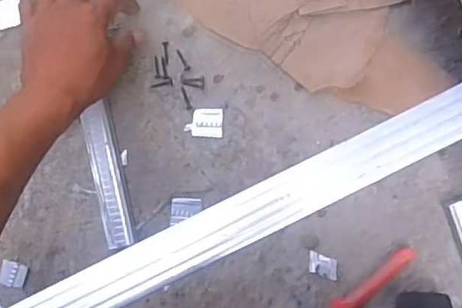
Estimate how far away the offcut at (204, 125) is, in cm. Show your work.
Endpoints: (185, 127), (222, 126)
True span ≈ 3.7 cm
Span in the image = √((222 − 185)² + (127 − 126)²) = 37 px
Focal length ≈ 560 px
Distance from the camera = focal length × true span ÷ span in the image = 560 × 3.7 ÷ 37 = 56.0 cm
